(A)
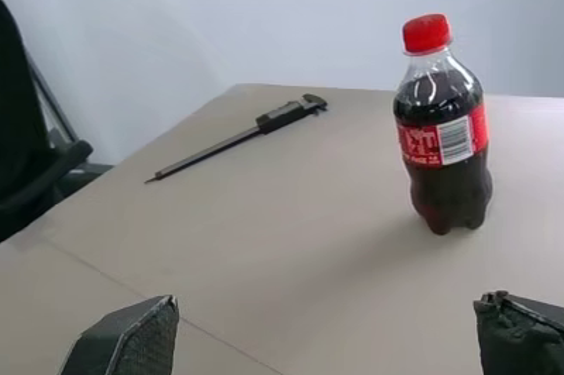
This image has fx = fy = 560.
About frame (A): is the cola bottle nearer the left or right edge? right
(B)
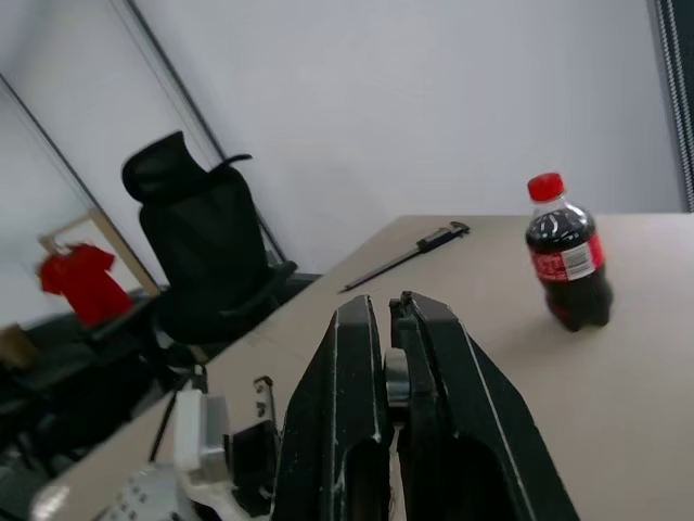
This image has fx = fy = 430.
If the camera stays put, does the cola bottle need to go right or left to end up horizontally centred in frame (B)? left
